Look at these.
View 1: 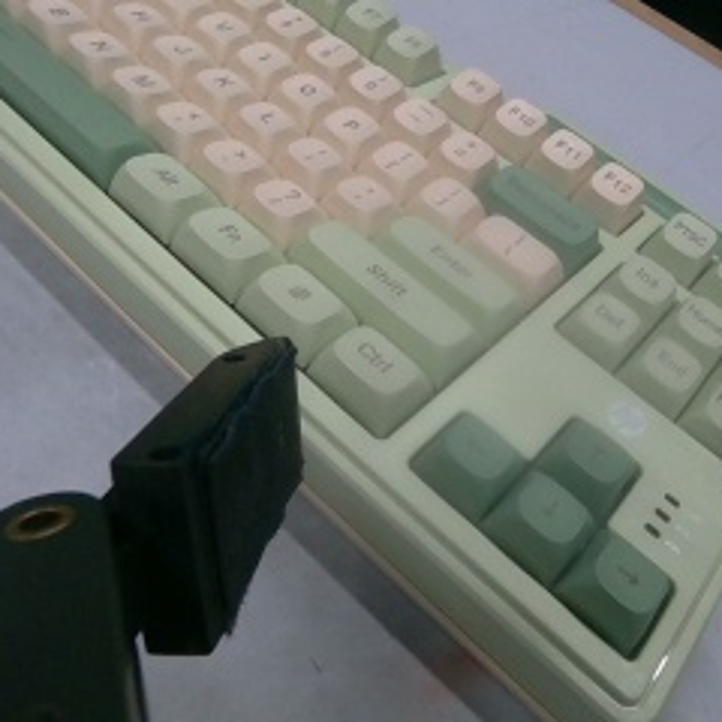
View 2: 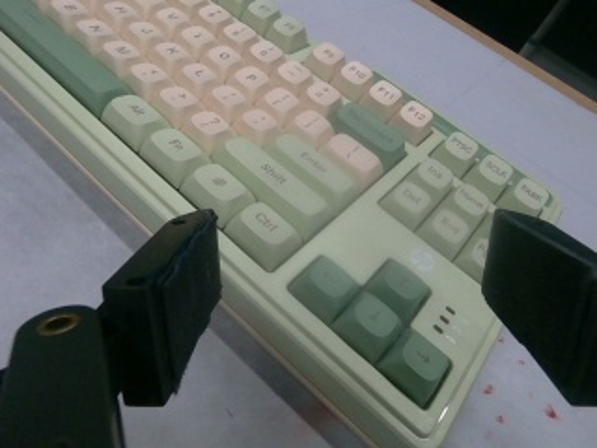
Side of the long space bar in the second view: left.
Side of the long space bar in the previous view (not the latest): left.
